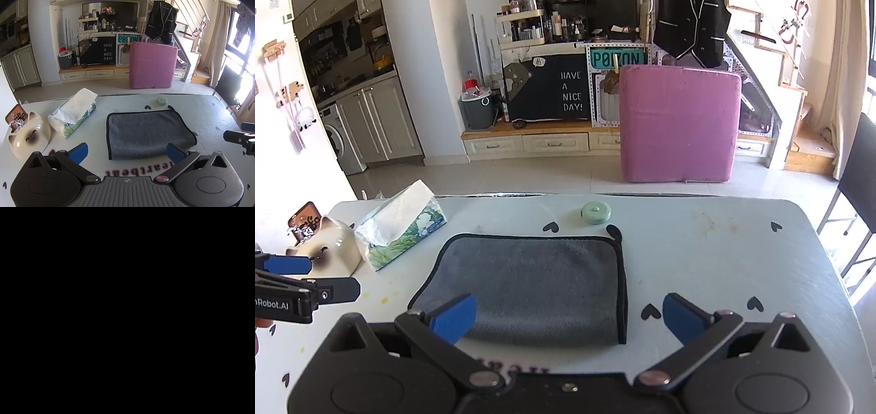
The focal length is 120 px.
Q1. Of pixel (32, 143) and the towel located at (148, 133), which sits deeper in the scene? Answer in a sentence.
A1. Comparing pixel (32, 143) with the towel located at (148, 133), the object at greater depth is the towel located at (148, 133).

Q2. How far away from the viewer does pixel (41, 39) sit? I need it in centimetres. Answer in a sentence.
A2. Seen from the camera, pixel (41, 39) lies at a depth of 121.3 centimeters.

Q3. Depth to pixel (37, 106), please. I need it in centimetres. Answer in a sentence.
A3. Pixel (37, 106) sits 45.8 centimeters from the camera.

